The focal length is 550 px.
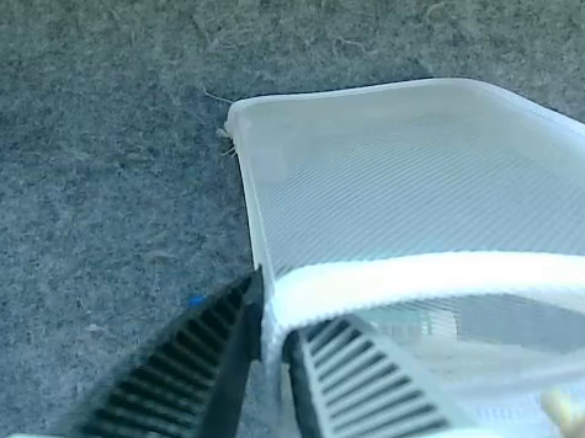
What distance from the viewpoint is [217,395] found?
97 mm

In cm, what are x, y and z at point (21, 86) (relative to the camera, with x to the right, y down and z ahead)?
(-13.0, -6.3, 26.4)

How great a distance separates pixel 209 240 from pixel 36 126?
99 mm

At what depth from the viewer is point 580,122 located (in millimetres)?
278

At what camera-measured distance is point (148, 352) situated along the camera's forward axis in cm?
10.1

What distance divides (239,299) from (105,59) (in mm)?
189

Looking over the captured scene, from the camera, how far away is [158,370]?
0.097 metres

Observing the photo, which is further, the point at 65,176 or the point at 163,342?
the point at 65,176

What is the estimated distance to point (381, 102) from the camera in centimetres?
27.0

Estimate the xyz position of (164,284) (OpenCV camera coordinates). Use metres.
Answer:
(-0.061, 0.031, 0.266)

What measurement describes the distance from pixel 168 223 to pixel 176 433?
188mm

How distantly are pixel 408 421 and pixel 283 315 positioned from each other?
0.033 meters

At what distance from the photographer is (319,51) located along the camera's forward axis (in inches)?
10.71

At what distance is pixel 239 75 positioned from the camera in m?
0.270

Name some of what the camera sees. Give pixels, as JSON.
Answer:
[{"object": "pouch", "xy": [445, 183]}]

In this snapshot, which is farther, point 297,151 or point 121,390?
point 297,151

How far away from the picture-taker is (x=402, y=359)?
98mm

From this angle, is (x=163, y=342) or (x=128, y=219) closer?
(x=163, y=342)
